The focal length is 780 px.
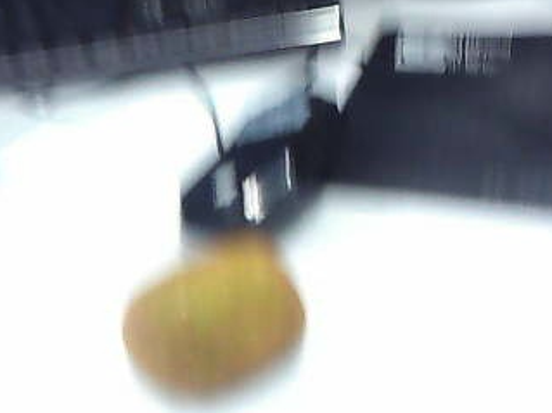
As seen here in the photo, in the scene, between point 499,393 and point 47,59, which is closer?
point 499,393

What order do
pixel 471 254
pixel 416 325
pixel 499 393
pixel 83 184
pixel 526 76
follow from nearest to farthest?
pixel 499 393
pixel 416 325
pixel 471 254
pixel 83 184
pixel 526 76

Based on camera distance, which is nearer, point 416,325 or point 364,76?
point 416,325

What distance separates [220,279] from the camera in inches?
11.74

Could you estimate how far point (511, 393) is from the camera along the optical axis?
0.994ft

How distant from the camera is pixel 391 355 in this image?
324mm

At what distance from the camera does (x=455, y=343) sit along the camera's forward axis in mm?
325

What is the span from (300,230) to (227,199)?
5.0cm

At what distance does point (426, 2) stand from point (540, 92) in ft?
0.497

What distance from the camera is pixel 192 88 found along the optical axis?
0.520 metres

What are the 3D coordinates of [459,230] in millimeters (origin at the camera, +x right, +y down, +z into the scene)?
(89, 12, 380)

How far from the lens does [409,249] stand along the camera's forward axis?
37.4cm

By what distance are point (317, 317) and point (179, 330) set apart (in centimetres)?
7.8

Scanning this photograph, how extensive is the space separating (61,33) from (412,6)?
0.254 metres

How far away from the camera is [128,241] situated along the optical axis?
0.400m

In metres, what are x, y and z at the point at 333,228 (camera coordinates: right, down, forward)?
(0.028, 0.011, 0.391)

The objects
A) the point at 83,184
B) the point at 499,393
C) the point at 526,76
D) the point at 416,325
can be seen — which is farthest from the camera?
the point at 526,76

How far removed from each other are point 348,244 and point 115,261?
0.115m

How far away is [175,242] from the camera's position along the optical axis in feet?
1.297

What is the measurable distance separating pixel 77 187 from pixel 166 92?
0.353ft

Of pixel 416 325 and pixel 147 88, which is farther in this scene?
pixel 147 88

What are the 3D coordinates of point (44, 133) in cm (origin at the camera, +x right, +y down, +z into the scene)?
(-14.5, -4.5, 49.1)

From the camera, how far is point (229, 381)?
29.5 centimetres
